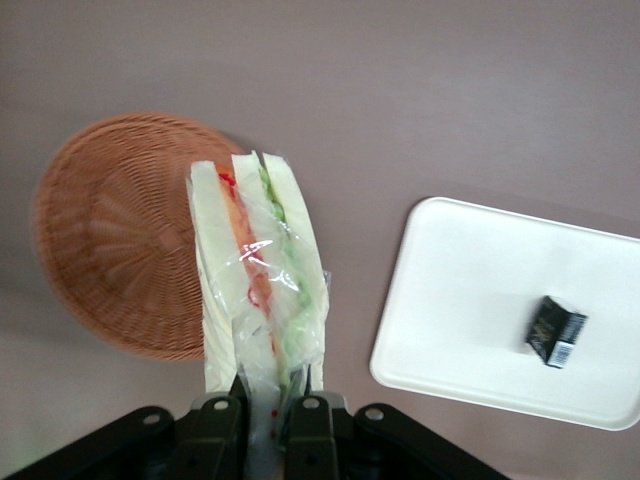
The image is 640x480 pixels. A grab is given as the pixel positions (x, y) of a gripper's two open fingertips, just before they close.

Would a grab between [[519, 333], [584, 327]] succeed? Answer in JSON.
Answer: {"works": true}

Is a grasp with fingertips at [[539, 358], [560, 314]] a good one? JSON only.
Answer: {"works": false, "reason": "finger_hits_object"}

